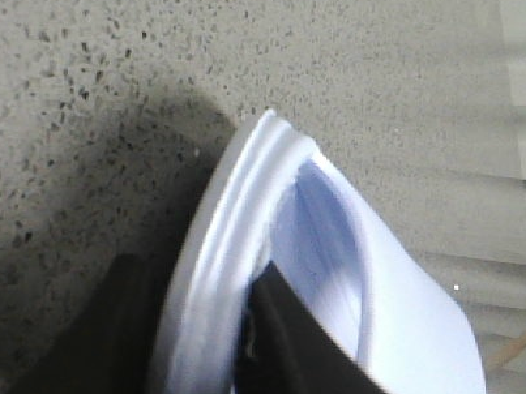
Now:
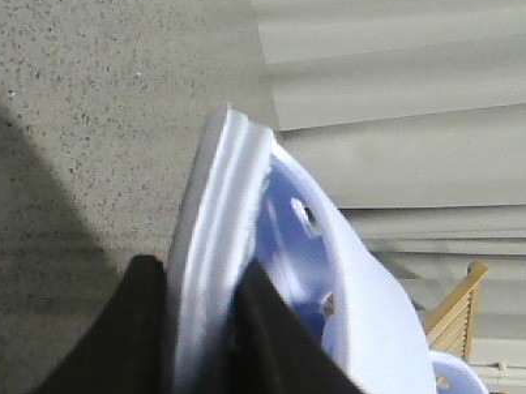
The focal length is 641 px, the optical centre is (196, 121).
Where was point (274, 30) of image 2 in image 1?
out of view
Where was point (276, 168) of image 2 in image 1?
moved
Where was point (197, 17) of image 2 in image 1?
[449, 56]
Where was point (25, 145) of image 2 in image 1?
hidden
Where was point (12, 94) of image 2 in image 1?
hidden
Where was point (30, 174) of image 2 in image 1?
hidden
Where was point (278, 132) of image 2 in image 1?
[520, 182]
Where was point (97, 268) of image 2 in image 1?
hidden
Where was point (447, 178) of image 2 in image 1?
out of view
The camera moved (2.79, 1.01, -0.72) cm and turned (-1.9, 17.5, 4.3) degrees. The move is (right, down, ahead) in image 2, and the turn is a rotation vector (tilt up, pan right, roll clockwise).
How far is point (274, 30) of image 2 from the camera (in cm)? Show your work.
Match in image 1: out of view, so can't triangulate
Depth by eye ~ 74.7 cm
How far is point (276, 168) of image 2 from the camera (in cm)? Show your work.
Match in image 1: it moved, so can't triangulate
Depth by eye ~ 15.6 cm
